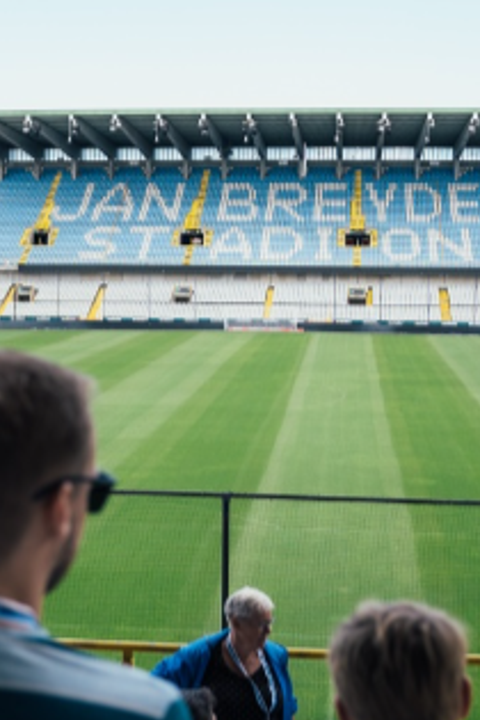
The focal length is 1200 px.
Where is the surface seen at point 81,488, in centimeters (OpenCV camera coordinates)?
(-25, 20, 188)

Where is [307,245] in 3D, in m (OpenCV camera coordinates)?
(3.28, -5.51, 59.53)

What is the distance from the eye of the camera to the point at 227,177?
6591cm

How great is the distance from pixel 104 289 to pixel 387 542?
45.0 metres

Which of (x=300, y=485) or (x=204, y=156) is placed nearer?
(x=300, y=485)

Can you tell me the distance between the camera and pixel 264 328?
51355 mm

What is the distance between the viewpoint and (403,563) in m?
12.7

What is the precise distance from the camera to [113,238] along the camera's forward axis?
6069 cm

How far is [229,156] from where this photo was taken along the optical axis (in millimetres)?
66287

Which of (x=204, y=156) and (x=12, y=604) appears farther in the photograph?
(x=204, y=156)

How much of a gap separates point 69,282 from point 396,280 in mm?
15626

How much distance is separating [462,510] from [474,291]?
42.3 meters

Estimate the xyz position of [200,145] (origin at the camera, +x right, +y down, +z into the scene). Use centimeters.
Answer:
(-217, -1147, 6627)

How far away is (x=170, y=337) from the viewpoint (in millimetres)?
45617

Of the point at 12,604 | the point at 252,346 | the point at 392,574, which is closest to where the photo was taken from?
the point at 12,604

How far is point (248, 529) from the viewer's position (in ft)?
47.5

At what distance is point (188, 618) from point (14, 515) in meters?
9.75

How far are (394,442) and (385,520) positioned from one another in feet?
22.1

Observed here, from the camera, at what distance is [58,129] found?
6259 centimetres

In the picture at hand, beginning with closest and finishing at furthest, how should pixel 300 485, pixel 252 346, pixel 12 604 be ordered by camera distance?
pixel 12 604
pixel 300 485
pixel 252 346

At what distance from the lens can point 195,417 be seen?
24353mm

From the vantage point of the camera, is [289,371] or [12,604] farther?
[289,371]

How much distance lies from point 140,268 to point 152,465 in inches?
1570
